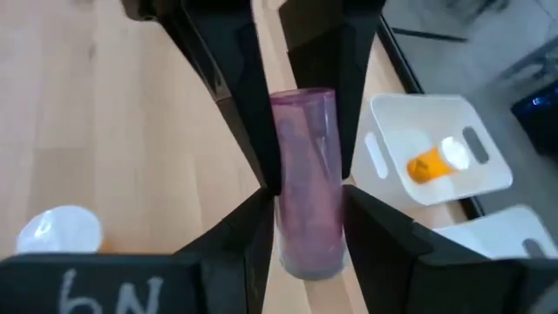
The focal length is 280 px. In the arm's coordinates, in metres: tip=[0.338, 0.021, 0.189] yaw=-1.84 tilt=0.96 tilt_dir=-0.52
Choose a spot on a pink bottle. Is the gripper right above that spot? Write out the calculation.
Pink bottle: at (312, 247)
Spot straight below the gripper: (222, 276)
Error right in the picture ≈ -0.001 m
Error up in the picture ≈ -0.019 m (measured parallel to the ground, though from here the point appears above the landing spot)
Picture right, in the arm's axes = (cos(yaw), sin(yaw)) = (cos(-1.84), sin(-1.84)) = (-0.266, -0.964)
Picture up, in the arm's axes = (-sin(yaw), cos(yaw)) = (0.964, -0.266)
Move = error right × picture right + error up × picture up = -0.001 × (-0.266, -0.964) + (-0.019) × (0.964, -0.266) = (-0.018, 0.006) m
New position = tip + move = (0.338, 0.021) + (-0.018, 0.006) = (0.320, 0.027) m
Length of the move = √((-0.018)² + 0.006²) = 0.019 m
Lined up (within 0.02 m)? 0.019 < 0.02, so yes
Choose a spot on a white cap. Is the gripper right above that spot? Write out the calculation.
White cap: at (64, 229)
Spot straight below the gripper: (222, 276)
Error right in the picture ≈ -0.120 m
Error up in the picture ≈ 0.014 m
Picture right, in the arm's axes = (cos(yaw), sin(yaw)) = (cos(-1.84), sin(-1.84)) = (-0.266, -0.964)
Picture up, in the arm's axes = (-sin(yaw), cos(yaw)) = (0.964, -0.266)
Move = error right × picture right + error up × picture up = -0.120 × (-0.266, -0.964) + 0.014 × (0.964, -0.266) = (0.045, 0.112) m
New position = tip + move = (0.338, 0.021) + (0.045, 0.112) = (0.383, 0.133) m
Length of the move = √(0.045² + 0.112²) = 0.121 m
Lined up (within 0.02 m)? 0.121 ≥ 0.02, so no
